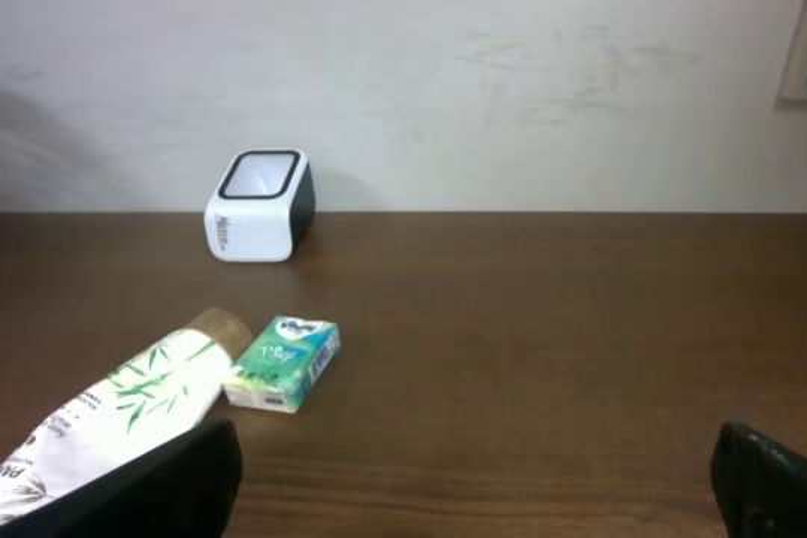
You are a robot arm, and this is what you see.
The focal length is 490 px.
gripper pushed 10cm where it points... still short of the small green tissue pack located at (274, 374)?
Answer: Yes.
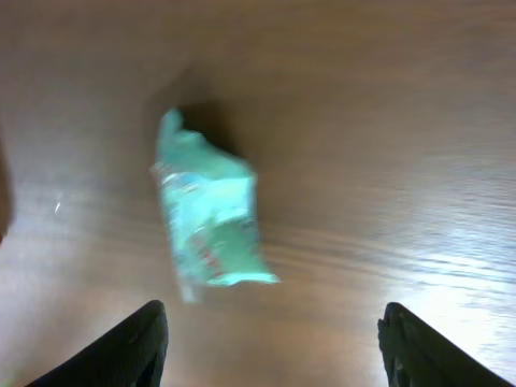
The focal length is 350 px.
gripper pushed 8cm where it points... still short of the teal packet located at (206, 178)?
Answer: Yes.
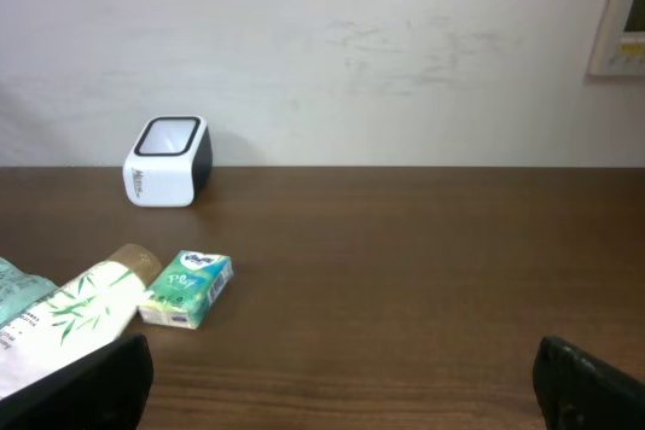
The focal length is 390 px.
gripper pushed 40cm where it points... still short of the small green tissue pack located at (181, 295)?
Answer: No.
